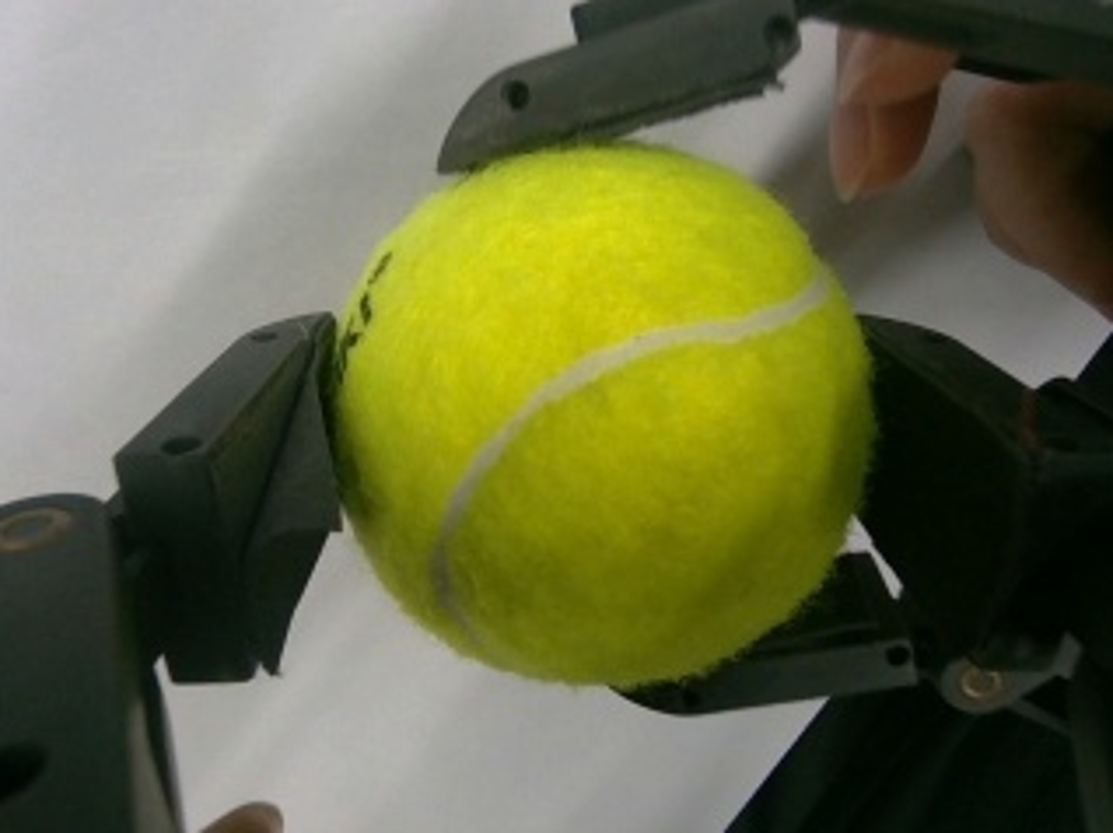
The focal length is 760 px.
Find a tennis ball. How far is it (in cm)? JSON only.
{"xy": [603, 425], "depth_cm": 7.2}
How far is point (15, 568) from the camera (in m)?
0.06
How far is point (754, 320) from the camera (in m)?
0.07
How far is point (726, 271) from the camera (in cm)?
7.6
